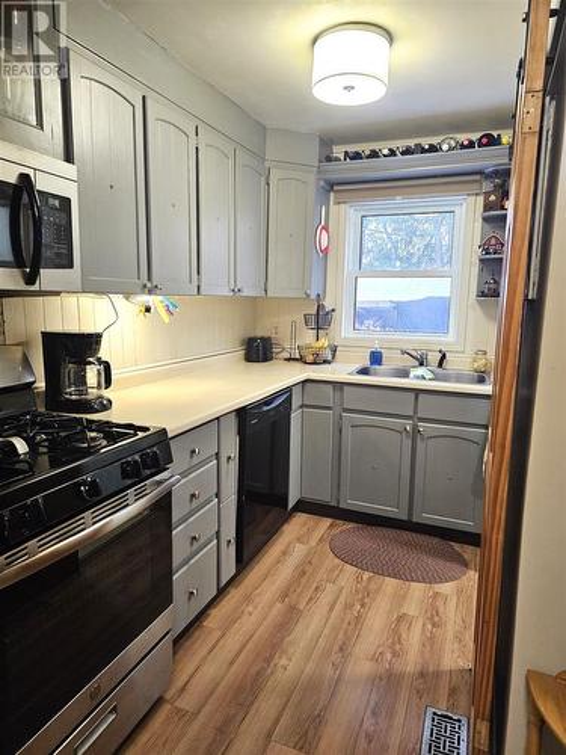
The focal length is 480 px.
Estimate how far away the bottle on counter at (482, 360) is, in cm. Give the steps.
Opposite edges: (481, 349), (481, 373)
Physical size ≈ 15.3 cm
Size in the image = 373 - 349 = 24 px
Distance from the camera = focal length · physical size / size in the image = 480 · 15.3 / 24 = 306.0 cm
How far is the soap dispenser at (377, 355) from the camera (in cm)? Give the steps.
Opposite edges: (376, 341), (376, 366)
Physical size ≈ 17.7 cm
Size in the image = 366 - 341 = 25 px
Distance from the camera = focal length · physical size / size in the image = 480 · 17.7 / 25 = 339.8 cm
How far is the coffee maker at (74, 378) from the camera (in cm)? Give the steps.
Opposite edges: (77, 331), (77, 414)
Physical size ≈ 30.9 cm
Size in the image = 414 - 331 = 83 px
Distance from the camera = focal length · physical size / size in the image = 480 · 30.9 / 83 = 178.7 cm
